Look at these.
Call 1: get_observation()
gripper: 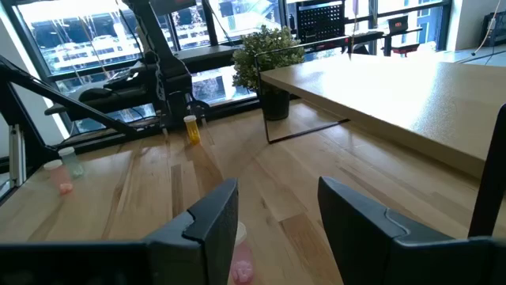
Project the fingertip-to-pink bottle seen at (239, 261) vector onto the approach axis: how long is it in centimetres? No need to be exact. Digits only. 12
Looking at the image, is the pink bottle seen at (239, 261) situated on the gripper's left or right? left
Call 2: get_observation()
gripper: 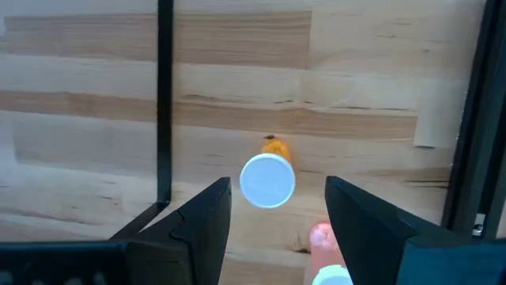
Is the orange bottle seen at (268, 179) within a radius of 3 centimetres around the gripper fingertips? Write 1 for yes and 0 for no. 1
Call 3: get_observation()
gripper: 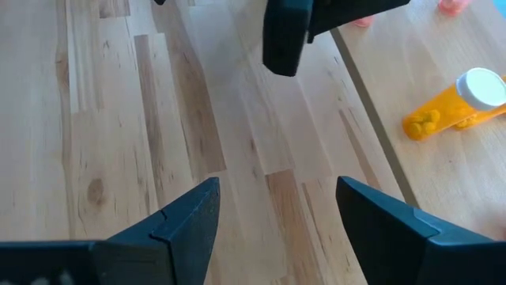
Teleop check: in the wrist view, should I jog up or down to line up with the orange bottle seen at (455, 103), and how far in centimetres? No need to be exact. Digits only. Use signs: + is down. -2
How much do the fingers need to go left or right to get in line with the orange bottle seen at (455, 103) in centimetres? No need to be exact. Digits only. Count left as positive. -12
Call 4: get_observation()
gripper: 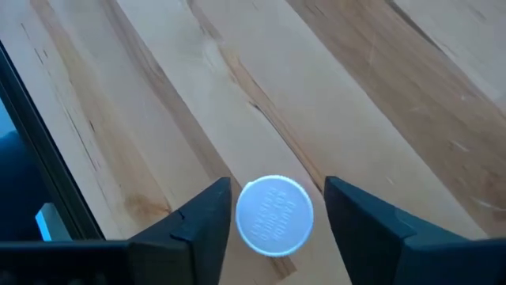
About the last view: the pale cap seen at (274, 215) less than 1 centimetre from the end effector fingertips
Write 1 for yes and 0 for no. 0
